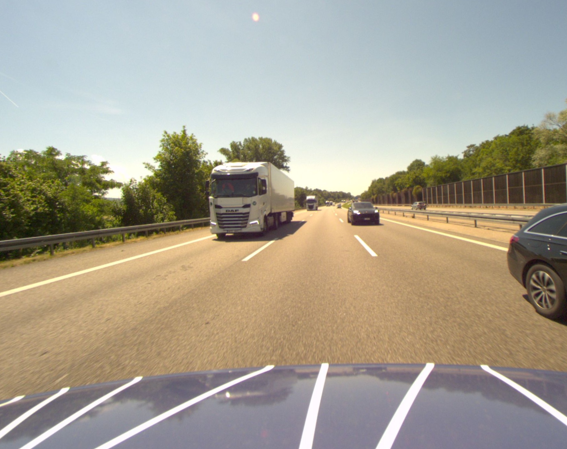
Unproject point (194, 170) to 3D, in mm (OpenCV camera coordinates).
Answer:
(-8172, -5158, 30802)

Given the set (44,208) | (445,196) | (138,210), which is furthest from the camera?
(445,196)

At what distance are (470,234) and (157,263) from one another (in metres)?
8.73

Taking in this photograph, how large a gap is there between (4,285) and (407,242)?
38.7ft

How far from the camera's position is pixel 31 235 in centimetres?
1545

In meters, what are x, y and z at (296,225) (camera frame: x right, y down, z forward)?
(1.18, 0.06, 24.46)

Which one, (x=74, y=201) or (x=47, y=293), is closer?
(x=47, y=293)

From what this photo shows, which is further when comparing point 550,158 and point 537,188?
point 550,158

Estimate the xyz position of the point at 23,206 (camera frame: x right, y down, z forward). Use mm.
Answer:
(-11103, -856, 15185)

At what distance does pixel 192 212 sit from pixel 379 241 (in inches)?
869

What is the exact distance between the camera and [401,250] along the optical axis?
1008 cm

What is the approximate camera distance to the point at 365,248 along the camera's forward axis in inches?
427

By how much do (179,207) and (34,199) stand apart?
12337 millimetres

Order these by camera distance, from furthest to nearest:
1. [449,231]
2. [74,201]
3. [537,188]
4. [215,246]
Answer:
[537,188], [74,201], [449,231], [215,246]

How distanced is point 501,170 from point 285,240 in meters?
58.4

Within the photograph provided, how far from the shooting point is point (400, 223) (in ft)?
72.5

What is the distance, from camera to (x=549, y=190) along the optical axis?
34735mm

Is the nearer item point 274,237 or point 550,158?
point 274,237

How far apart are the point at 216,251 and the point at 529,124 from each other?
286 feet

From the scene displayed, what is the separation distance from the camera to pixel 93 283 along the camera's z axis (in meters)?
7.96

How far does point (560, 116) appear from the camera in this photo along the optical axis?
38800 millimetres

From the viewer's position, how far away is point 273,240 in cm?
1486

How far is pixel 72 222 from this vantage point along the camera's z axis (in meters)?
17.6
